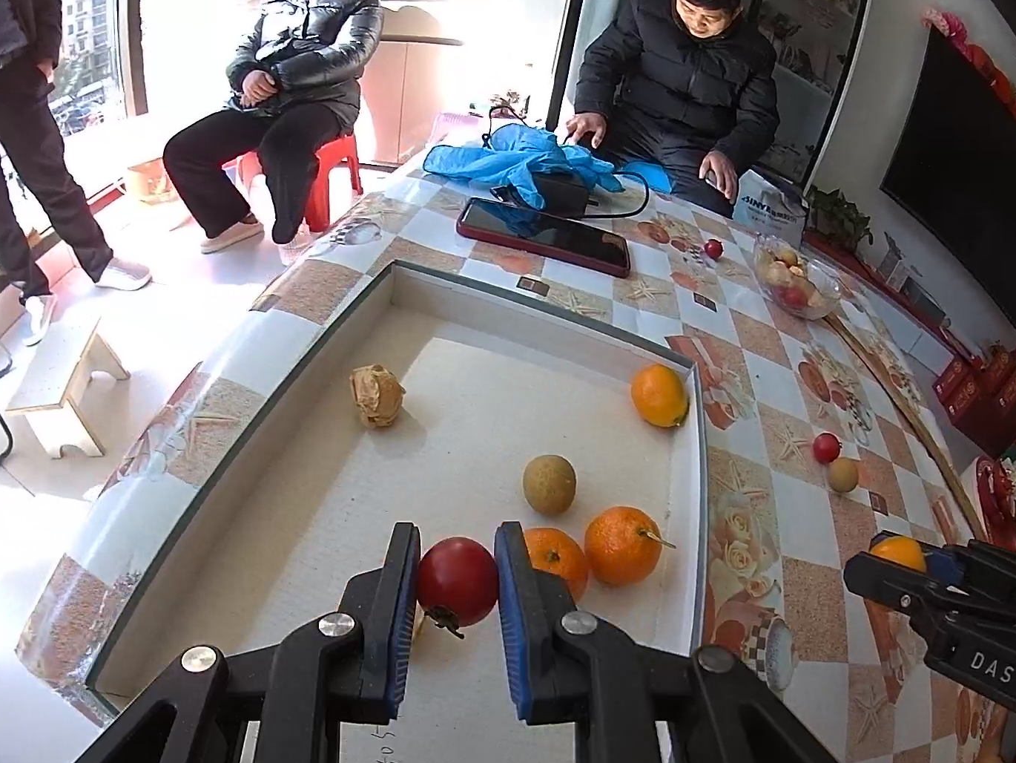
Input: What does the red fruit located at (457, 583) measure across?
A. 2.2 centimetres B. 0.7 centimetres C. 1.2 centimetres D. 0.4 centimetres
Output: A
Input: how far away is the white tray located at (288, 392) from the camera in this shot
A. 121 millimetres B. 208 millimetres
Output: B
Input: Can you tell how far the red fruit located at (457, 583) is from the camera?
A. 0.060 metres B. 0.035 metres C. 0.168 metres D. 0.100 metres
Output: D
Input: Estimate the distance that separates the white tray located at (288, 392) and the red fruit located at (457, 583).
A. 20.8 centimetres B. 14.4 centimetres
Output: B
